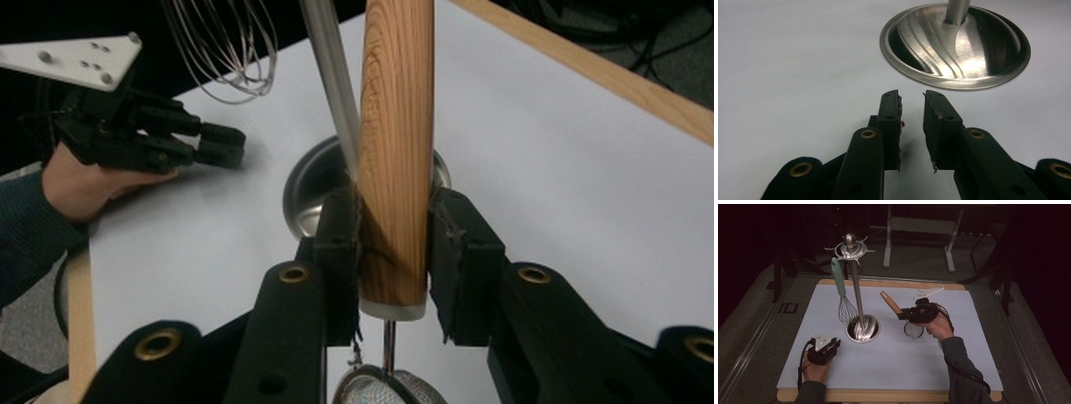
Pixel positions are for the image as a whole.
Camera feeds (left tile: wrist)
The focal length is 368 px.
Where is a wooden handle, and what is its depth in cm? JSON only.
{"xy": [396, 152], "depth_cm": 9.5}
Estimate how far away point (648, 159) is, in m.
0.295
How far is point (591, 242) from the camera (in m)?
0.262
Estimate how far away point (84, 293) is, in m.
0.322
